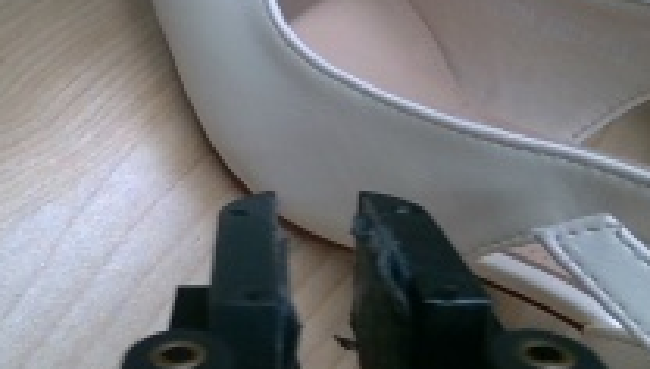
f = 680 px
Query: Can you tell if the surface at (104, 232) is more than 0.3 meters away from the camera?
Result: No
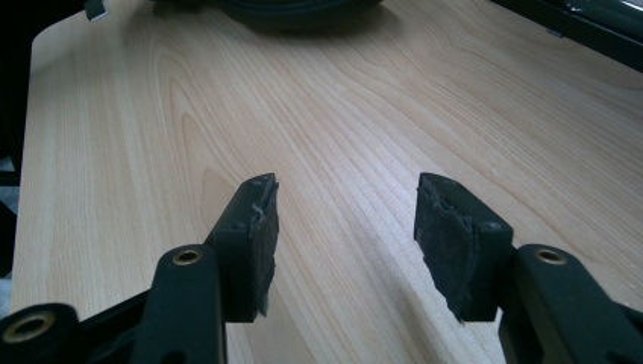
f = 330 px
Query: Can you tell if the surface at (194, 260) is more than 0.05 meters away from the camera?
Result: Yes
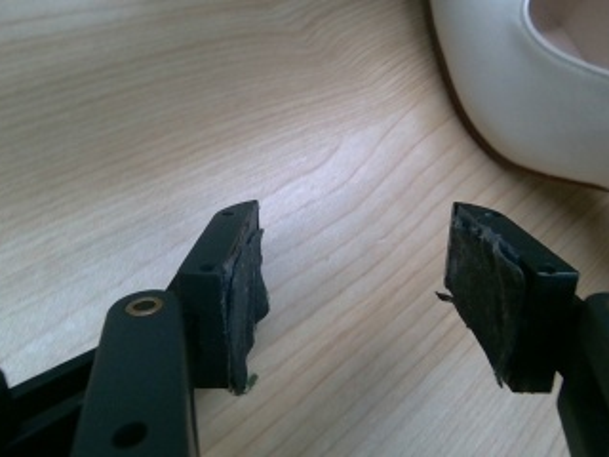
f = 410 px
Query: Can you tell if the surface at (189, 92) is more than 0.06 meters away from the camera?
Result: Yes
